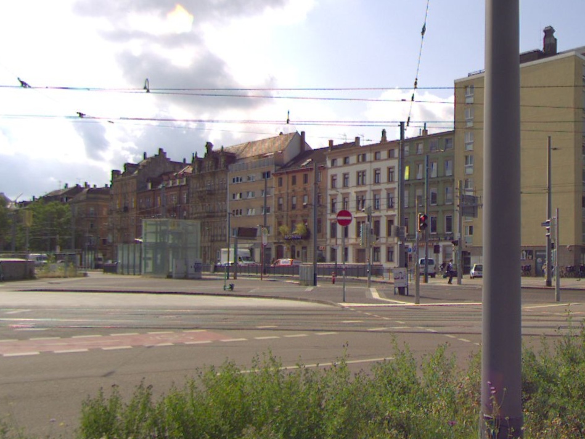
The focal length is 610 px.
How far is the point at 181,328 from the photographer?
12810 millimetres

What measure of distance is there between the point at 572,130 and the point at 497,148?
9149 mm

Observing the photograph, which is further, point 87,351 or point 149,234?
point 149,234

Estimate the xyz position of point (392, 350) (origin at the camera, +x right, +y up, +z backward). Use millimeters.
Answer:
(1659, -2079, -9812)

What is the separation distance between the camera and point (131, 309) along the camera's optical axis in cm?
1738

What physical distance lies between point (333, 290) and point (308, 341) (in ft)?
50.1

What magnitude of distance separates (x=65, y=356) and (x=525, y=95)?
7.75 meters

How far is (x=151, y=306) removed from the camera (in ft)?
61.3

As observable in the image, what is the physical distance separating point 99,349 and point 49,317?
5.87m

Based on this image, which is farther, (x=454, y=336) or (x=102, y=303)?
(x=102, y=303)

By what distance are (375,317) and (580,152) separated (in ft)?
181

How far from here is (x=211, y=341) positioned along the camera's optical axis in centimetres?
1091

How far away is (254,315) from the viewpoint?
609 inches

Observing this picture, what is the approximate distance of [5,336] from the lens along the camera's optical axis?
38.7 ft

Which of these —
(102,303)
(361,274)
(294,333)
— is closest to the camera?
(294,333)

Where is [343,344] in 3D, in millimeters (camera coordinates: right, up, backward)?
(889, -2099, -10507)

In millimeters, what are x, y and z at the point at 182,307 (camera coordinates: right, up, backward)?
(-3105, -2467, -18166)

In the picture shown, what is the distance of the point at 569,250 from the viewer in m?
59.9

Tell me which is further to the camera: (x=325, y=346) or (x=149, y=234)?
(x=149, y=234)

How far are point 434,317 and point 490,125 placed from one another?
58948 mm

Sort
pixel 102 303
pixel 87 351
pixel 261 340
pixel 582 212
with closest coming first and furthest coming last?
1. pixel 87 351
2. pixel 261 340
3. pixel 102 303
4. pixel 582 212

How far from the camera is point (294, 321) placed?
14.1 metres

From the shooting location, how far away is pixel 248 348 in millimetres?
10271
